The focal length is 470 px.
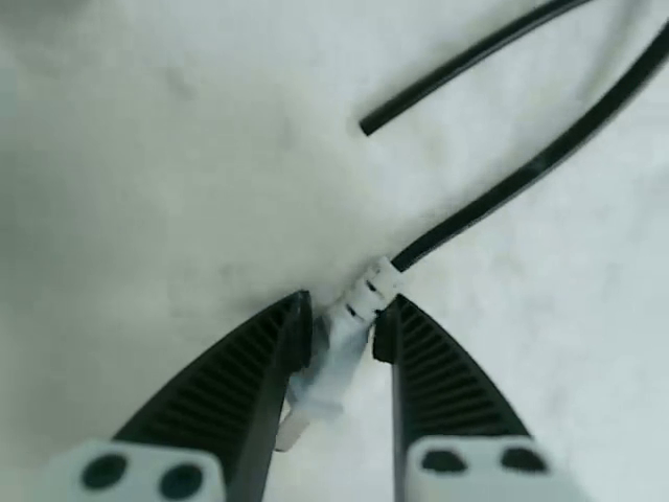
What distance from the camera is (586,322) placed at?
14.4 centimetres

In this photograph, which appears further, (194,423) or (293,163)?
(293,163)

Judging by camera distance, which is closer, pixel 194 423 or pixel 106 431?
pixel 194 423

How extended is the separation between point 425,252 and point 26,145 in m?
0.107

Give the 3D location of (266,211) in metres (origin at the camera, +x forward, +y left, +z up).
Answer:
(0.127, 0.017, 0.009)

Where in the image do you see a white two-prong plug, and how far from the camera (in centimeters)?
[332, 366], 13.5 centimeters

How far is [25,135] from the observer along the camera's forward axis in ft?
0.386

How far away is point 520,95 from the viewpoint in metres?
0.115

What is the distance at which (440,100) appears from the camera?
0.380 ft

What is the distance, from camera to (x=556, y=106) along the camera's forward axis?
0.117 m

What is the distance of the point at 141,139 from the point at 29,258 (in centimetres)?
5.0

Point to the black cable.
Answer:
(491, 194)

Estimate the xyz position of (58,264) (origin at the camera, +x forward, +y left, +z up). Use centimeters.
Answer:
(13.4, 7.6, -0.5)

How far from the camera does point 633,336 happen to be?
0.146 m

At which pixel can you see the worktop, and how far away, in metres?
(136, 157), 0.120 metres

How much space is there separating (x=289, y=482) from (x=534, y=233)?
0.121 m

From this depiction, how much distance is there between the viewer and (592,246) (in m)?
0.133

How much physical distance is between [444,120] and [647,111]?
0.162ft

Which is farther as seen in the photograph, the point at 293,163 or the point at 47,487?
the point at 293,163

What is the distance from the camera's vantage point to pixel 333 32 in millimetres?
109
